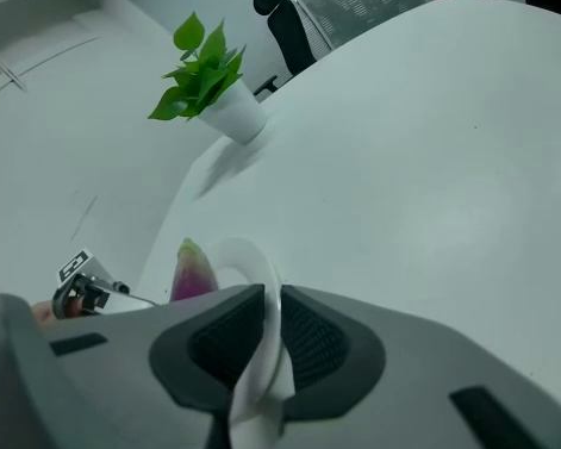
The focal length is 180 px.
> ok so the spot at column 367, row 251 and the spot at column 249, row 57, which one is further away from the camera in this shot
spot at column 249, row 57
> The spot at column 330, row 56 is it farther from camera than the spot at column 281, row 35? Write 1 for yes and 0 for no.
0
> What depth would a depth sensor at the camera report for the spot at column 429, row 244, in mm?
77
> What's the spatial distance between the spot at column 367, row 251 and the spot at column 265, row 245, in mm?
85
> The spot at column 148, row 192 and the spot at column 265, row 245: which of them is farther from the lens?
spot at column 148, row 192
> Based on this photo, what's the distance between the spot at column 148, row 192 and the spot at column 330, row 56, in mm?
1212
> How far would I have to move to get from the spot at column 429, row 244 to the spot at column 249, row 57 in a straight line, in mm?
2038
